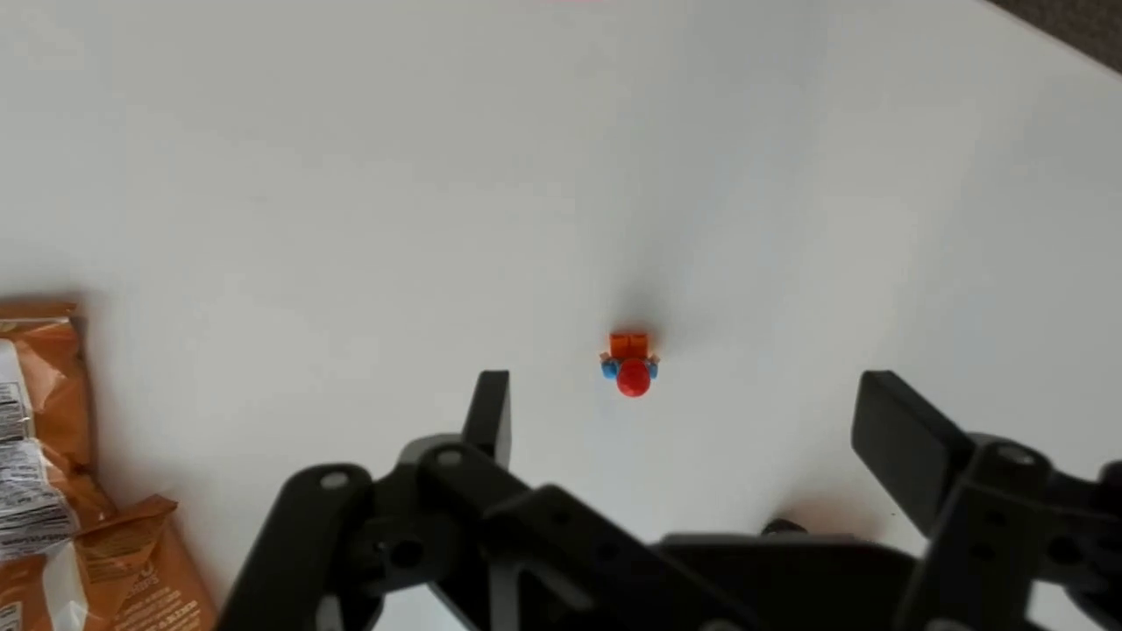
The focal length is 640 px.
Query: What is the depth value of the orange packet at (115, 581)?
[a] 0.567m
[b] 0.276m
Result: b
Query: How much is the width of the small toy?
Result: 0.021m
Query: What's the distance between the orange packet at (115, 581) and the small toy at (628, 365)?
[a] 0.125m
[b] 0.065m
[c] 0.240m
[d] 0.460m
Result: c
